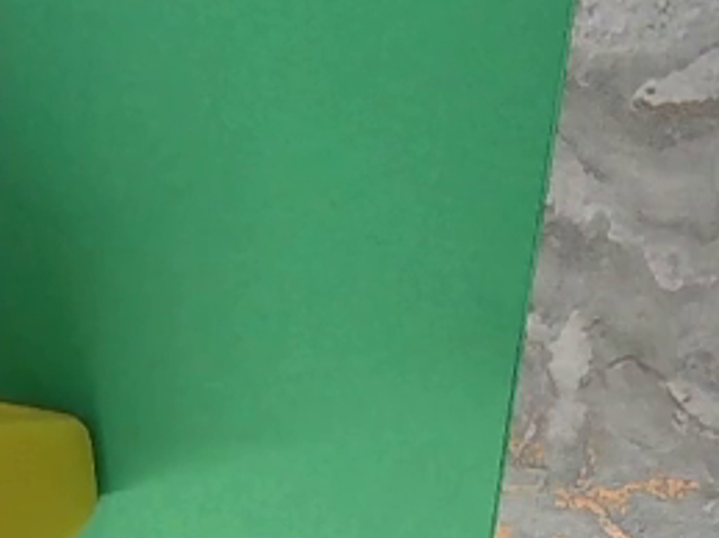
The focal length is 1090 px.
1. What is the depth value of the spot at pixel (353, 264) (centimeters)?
14.5 cm
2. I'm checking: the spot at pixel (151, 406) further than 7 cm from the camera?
Yep
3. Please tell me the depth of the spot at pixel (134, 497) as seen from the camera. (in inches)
6.4 in
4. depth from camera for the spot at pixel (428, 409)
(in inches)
5.7 in
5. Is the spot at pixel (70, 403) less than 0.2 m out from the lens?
Yep
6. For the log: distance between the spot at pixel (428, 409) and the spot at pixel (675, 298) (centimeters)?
3.7 cm
